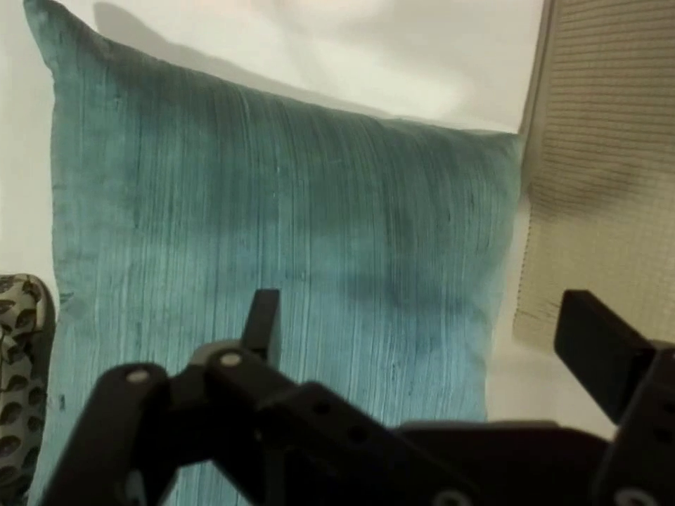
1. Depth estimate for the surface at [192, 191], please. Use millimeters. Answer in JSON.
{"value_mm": 253}
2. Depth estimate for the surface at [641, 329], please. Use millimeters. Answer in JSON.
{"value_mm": 408}
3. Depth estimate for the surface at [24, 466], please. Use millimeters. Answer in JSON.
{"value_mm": 322}
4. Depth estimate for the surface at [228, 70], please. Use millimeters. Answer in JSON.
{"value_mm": 379}
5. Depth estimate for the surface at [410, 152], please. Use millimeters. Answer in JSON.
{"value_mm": 332}
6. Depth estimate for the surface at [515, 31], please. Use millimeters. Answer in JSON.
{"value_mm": 426}
